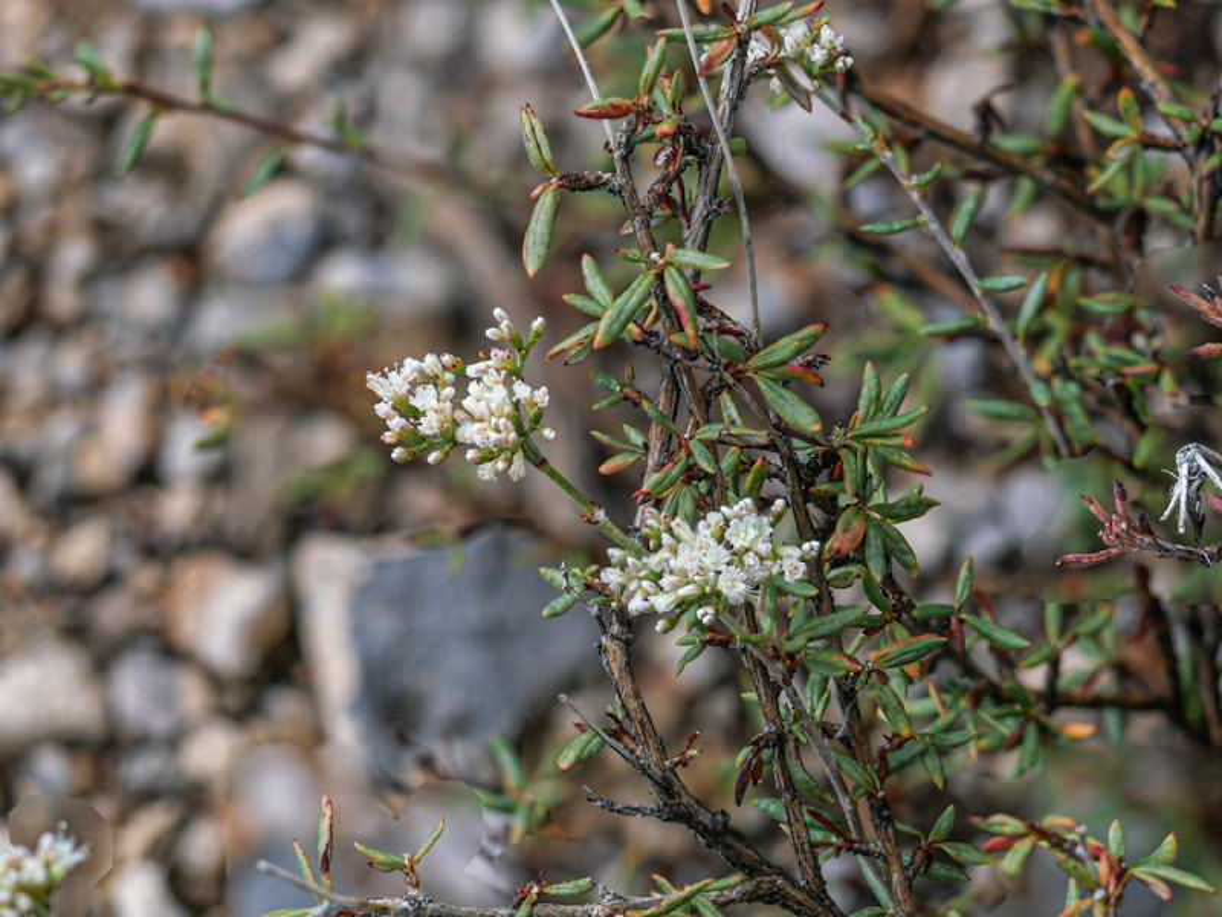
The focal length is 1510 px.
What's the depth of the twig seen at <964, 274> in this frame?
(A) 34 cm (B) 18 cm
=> B
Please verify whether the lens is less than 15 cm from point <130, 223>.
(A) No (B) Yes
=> A
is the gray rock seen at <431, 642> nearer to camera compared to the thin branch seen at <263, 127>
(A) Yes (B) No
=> B
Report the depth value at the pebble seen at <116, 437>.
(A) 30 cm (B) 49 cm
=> A
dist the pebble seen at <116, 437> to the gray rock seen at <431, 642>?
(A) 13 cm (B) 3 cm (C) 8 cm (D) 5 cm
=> C
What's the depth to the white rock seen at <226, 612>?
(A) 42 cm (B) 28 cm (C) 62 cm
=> B
